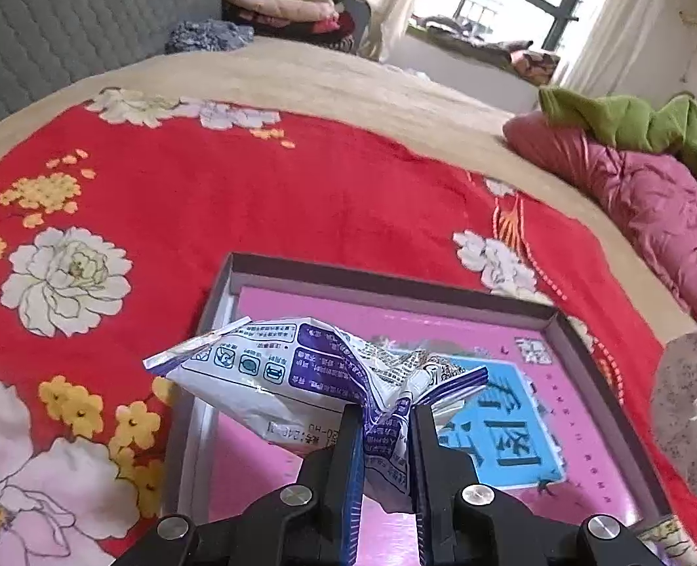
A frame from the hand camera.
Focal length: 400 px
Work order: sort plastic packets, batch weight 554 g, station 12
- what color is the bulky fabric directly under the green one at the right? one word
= Pink
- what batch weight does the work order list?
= 554 g
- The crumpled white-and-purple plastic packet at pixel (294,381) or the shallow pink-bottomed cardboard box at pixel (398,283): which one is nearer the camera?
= crumpled white-and-purple plastic packet
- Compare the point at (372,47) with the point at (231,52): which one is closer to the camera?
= point at (231,52)
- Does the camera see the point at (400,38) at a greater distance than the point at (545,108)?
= yes
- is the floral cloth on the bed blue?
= No, the floral cloth is red.
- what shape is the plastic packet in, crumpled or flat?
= crumpled
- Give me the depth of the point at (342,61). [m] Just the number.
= 1.318
